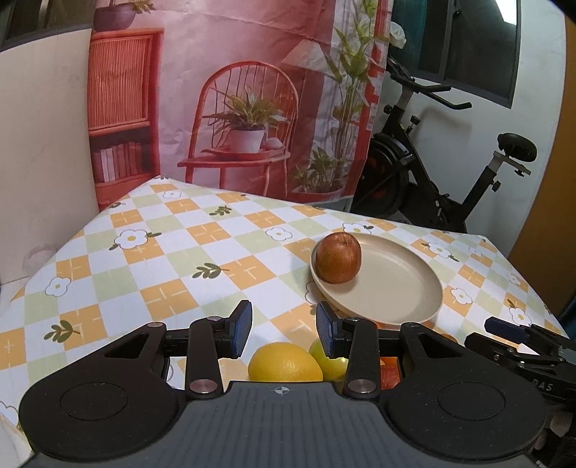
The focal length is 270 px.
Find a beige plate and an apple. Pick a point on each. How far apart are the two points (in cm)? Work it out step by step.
Beige plate: at (395, 288), depth: about 35.3 cm
Apple: at (338, 252), depth: about 32.3 cm
Gap across the image: about 10.4 cm
Depth gap = 35.3 - 32.3 = 3.0 cm
Straight-line distance = sqrt(gap across the image^2 + depth gap^2) = sqrt(10.4^2 + 3.0^2) = 10.8 cm
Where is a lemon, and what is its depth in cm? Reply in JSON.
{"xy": [274, 361], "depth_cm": 18.7}
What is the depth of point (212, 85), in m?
0.714
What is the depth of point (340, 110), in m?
1.078
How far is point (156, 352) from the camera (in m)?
0.075
